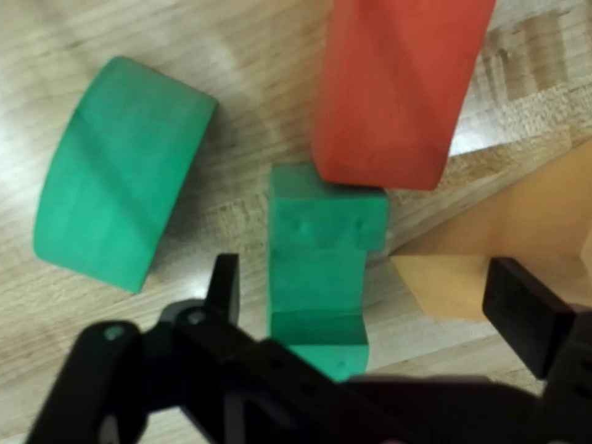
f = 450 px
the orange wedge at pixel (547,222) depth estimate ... 16 centimeters.
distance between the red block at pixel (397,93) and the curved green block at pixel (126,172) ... 8 centimeters.
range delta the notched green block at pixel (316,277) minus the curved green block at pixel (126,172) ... 3 centimeters.
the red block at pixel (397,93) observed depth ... 13 centimeters.
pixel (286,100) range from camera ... 17 centimeters.
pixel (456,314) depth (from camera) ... 19 centimeters.
